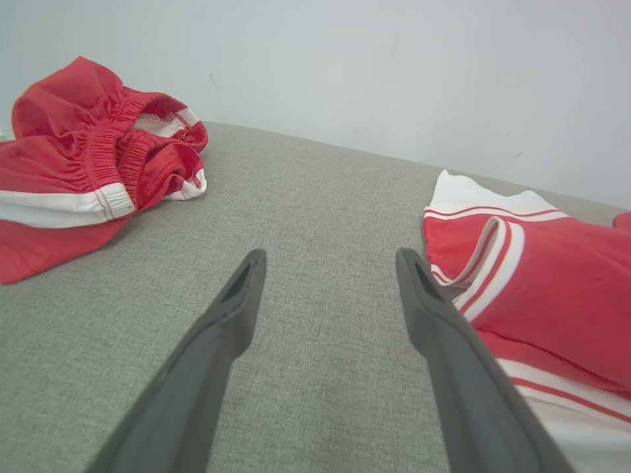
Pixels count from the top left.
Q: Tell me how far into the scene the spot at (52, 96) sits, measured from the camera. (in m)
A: 0.226m
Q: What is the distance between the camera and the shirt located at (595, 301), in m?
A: 0.157m
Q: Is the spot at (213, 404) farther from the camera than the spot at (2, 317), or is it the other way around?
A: the spot at (2, 317)
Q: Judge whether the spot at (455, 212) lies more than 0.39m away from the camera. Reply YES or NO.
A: NO
